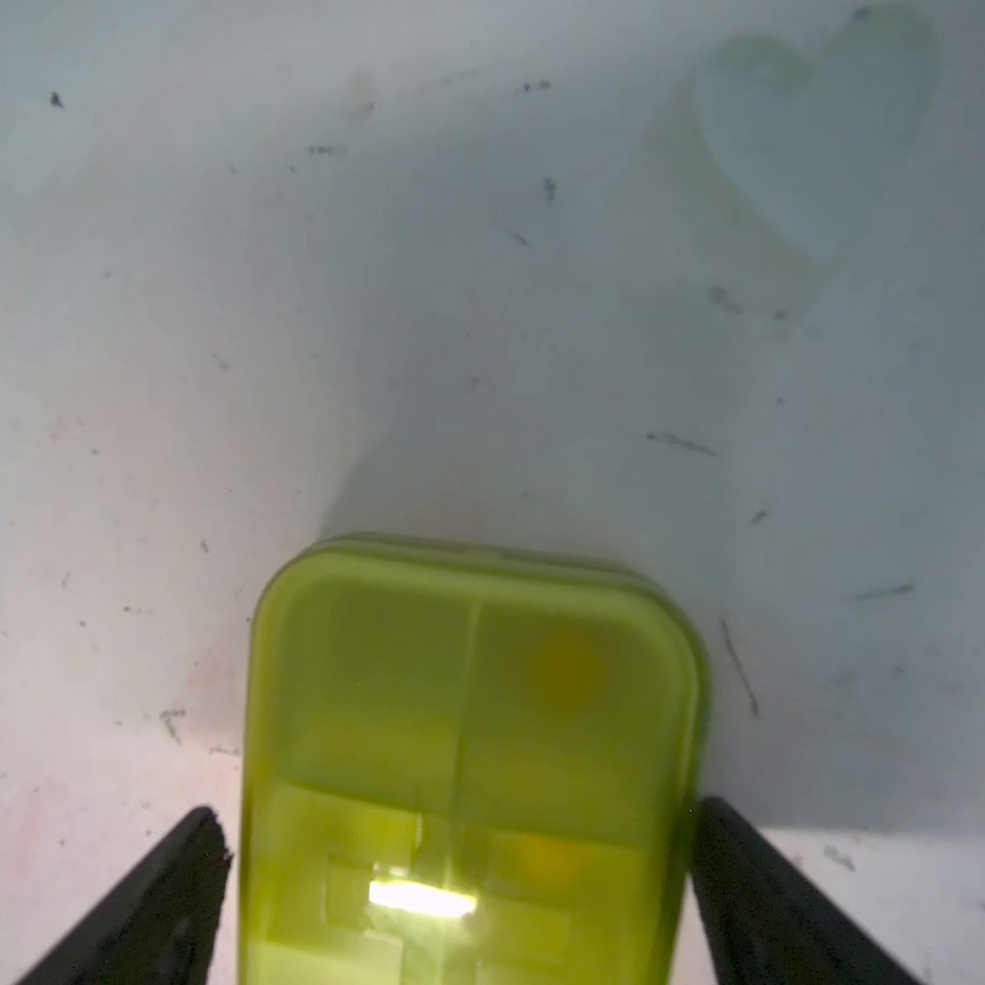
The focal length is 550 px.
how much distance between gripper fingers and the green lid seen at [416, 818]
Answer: 11 mm
